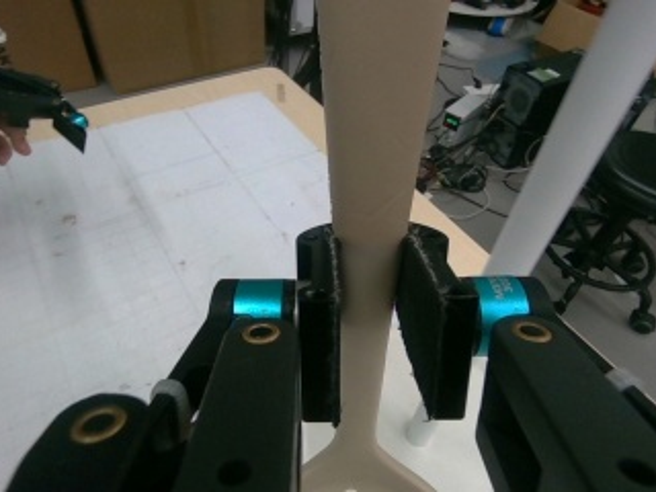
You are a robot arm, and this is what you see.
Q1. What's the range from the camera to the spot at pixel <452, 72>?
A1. 7.2 ft

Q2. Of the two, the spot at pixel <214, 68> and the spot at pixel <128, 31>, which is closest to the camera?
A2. the spot at pixel <128, 31>

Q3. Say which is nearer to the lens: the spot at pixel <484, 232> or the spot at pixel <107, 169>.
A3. the spot at pixel <107, 169>

